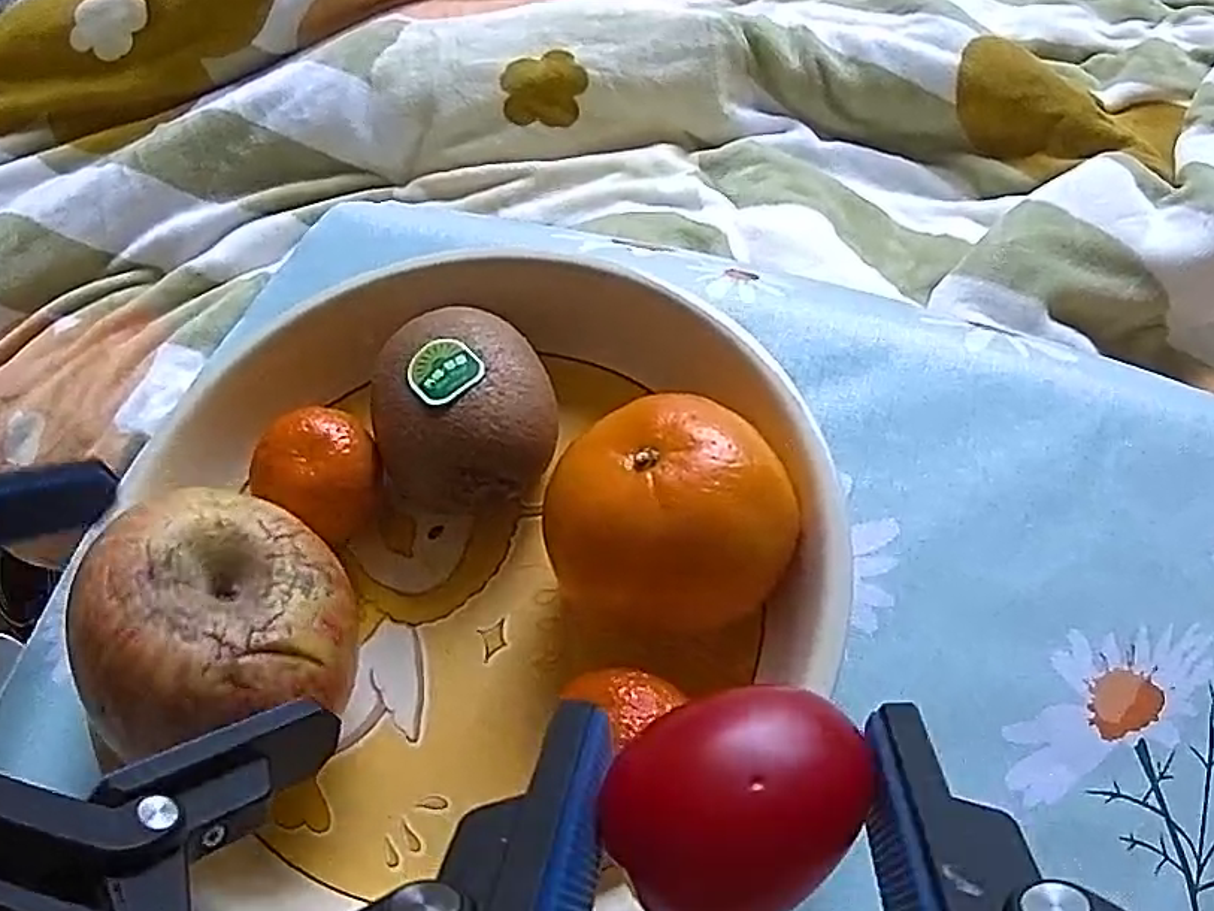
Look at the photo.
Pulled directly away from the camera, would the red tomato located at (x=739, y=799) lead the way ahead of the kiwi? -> no
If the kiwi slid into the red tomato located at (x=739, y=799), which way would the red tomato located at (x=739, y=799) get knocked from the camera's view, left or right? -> right
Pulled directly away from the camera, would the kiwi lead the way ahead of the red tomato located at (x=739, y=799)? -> yes
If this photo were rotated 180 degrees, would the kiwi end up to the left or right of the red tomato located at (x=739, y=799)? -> right
